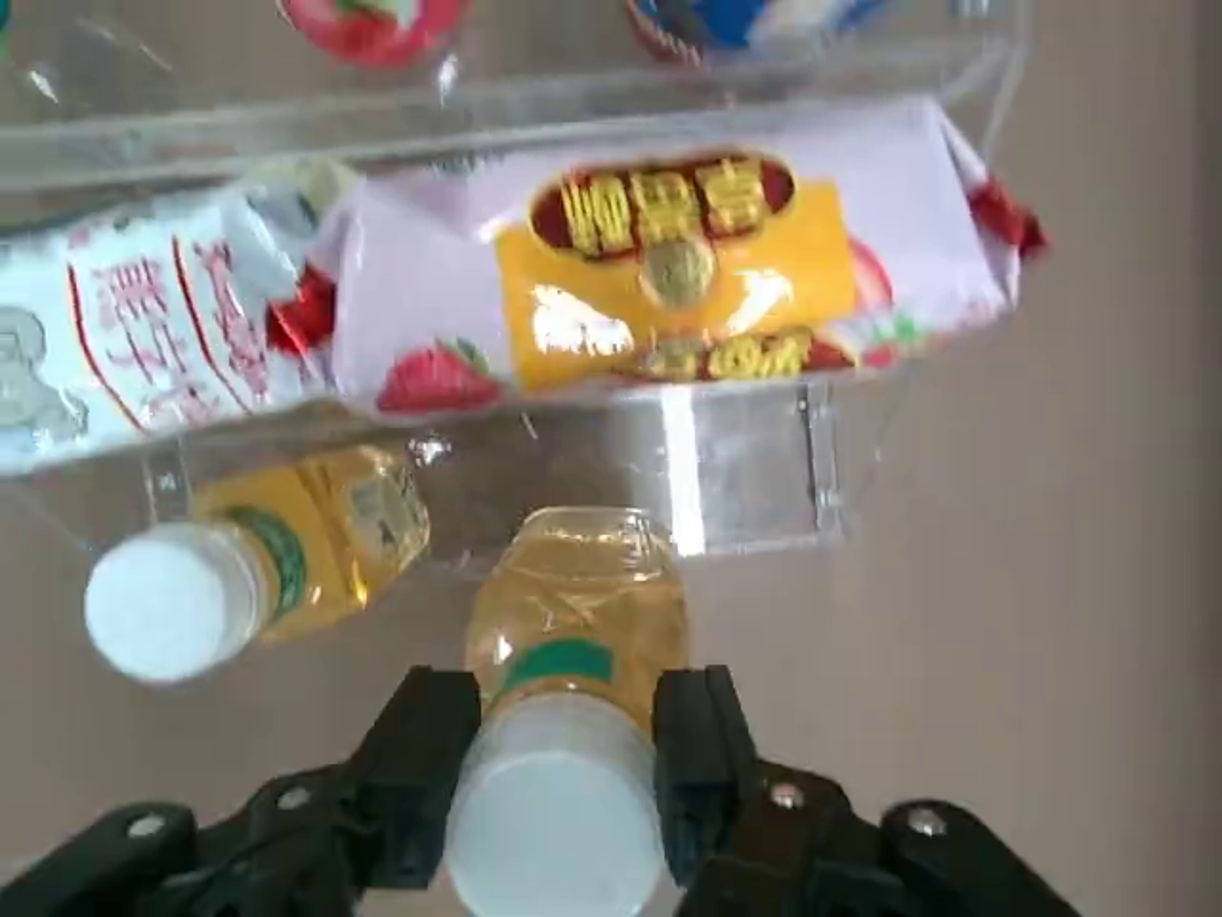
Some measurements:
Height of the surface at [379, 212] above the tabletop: 17.1 centimeters.
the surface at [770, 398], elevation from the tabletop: 0.0 centimeters.
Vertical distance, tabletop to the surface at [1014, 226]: 17.2 centimeters.
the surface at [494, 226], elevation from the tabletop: 17.4 centimeters.
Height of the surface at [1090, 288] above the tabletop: 0.0 centimeters.
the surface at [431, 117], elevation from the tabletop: 15.6 centimeters.
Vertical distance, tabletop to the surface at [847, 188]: 17.2 centimeters.
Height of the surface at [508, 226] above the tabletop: 17.4 centimeters.
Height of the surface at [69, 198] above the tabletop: 14.3 centimeters.
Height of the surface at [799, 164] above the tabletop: 17.0 centimeters.
